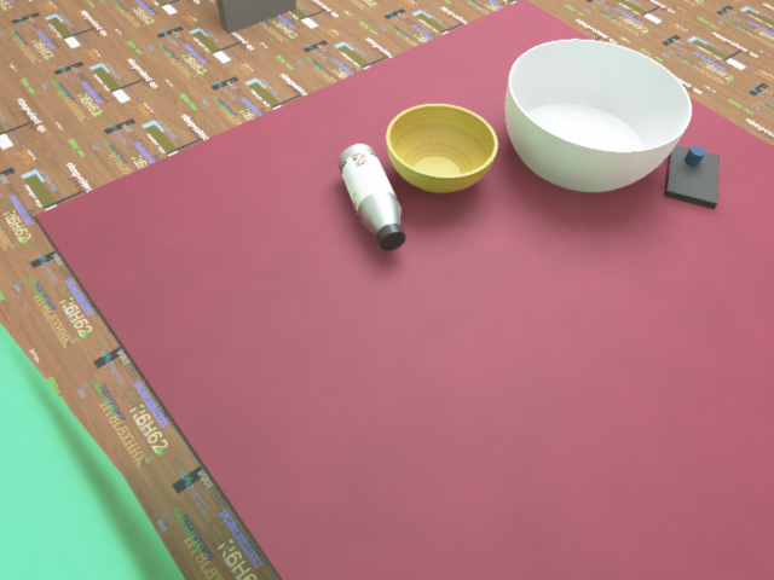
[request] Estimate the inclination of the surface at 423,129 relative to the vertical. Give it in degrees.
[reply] 33
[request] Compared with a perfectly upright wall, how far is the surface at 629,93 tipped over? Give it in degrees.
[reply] 18
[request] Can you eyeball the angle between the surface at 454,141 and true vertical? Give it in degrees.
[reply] 44
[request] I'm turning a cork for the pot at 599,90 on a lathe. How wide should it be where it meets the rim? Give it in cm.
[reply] 22
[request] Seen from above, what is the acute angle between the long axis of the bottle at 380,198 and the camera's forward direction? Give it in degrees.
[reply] 22
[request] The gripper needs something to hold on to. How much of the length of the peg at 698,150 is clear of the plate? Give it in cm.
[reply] 2
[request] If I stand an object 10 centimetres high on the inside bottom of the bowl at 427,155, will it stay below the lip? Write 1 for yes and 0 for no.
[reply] 0
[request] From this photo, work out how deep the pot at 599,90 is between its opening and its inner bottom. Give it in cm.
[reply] 8
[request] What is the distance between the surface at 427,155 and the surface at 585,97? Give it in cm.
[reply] 26
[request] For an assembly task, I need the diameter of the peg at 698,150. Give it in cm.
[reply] 2
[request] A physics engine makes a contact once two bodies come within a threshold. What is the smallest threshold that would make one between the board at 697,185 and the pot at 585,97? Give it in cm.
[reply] 2
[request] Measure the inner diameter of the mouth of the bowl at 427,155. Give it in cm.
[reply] 12
